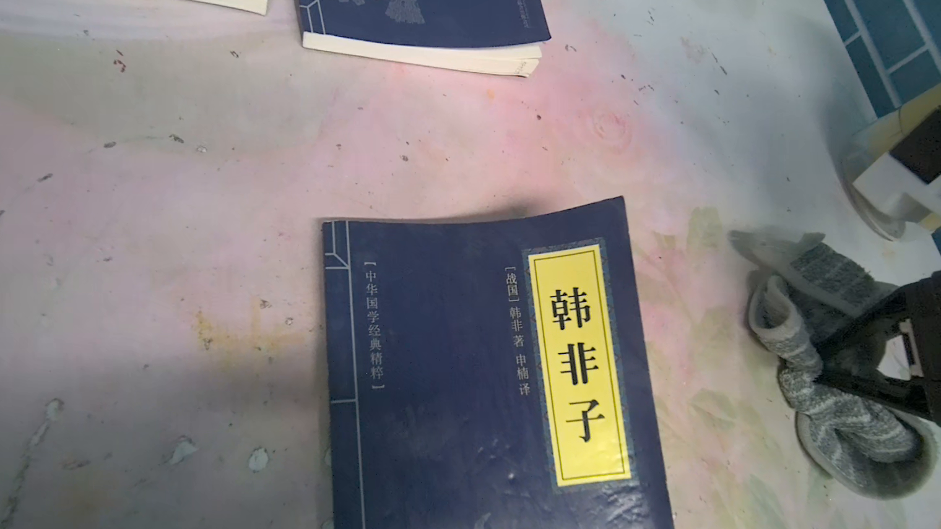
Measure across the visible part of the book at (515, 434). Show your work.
True span ≈ 12.6 cm
Opposite edges: (331, 449), (656, 423)
Span in the image = √((656 − 331)² + (449 − 423)²) = 326 px
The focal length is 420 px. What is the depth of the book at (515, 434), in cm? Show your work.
Distance from the camera = focal length × true span / span in the image = 420 × 12.6 / 326 = 16.2 cm
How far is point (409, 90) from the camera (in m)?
0.209
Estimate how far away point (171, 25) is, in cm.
17.0
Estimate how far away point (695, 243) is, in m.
0.268
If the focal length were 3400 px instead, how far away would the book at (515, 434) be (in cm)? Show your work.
Distance from the camera = focal length × true span / span in the image = 3400 × 12.6 / 326 = 131.4 cm
